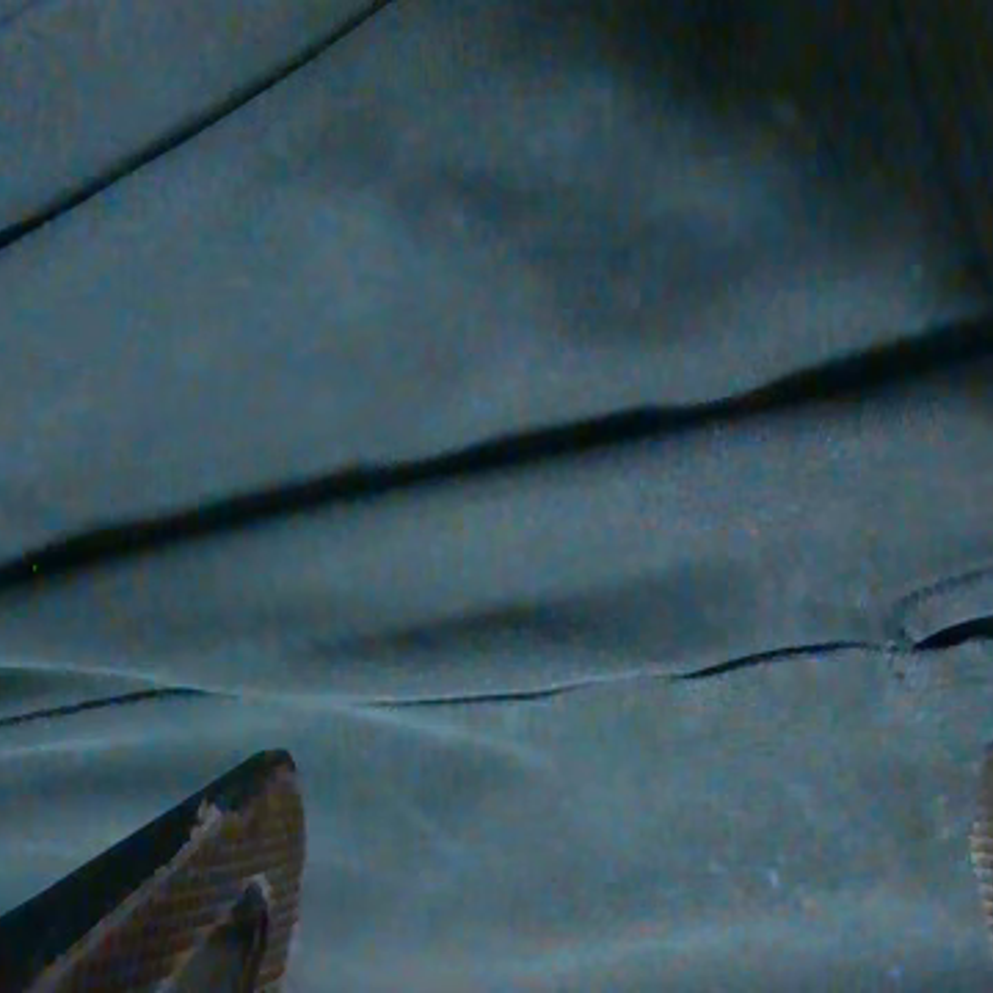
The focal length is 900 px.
Sideways and up-down adjustment to point the claw at the fabric at (x=470, y=398)? Give it in cm. Answer in a sentence.
Before approaching the fabric at (x=470, y=398), the arm must first move 3.0 cm left and 1.9 cm up.
How far from the camera would you say the fabric at (x=470, y=398) is? Give it in cm. Answer in a sentence.
The fabric at (x=470, y=398) sits 16.3 cm from the camera.
